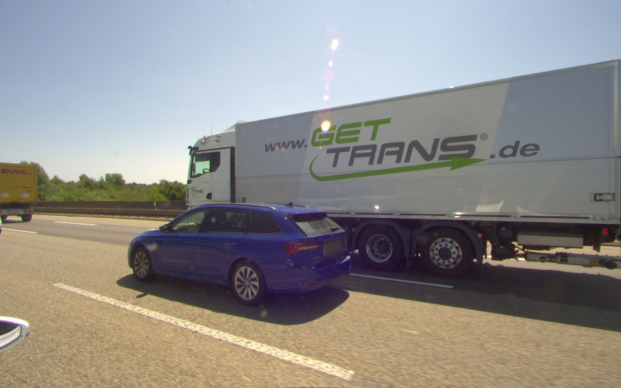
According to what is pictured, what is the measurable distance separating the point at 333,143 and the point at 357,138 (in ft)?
1.97

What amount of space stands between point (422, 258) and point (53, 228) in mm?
18930

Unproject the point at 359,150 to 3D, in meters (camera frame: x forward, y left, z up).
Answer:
(7.15, -1.09, 1.08)

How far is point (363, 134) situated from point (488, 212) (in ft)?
9.66

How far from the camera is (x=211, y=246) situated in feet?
16.3

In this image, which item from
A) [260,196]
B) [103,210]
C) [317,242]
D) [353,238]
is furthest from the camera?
[103,210]

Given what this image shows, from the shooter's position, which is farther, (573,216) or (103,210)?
(103,210)

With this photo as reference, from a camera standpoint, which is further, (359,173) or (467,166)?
(359,173)

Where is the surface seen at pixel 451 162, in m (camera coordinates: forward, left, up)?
(6.17, -2.72, 0.69)

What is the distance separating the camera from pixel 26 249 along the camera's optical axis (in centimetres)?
979

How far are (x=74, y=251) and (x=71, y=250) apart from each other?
284 mm

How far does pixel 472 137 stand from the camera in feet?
19.6

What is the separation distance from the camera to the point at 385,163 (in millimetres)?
6818

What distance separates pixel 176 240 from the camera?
18.0 feet

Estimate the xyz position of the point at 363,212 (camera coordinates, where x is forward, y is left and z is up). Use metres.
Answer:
(7.04, -1.16, -0.26)

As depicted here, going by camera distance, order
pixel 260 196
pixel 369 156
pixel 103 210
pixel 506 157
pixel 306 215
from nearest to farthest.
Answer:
pixel 306 215 < pixel 506 157 < pixel 369 156 < pixel 260 196 < pixel 103 210

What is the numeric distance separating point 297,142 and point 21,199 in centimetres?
2518

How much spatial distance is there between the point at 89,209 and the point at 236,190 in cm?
2898

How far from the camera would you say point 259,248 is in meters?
4.51

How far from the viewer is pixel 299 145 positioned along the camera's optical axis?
314 inches

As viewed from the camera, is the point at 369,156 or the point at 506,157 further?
the point at 369,156

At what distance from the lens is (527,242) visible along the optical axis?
574cm

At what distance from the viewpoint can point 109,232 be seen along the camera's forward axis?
14.9 meters
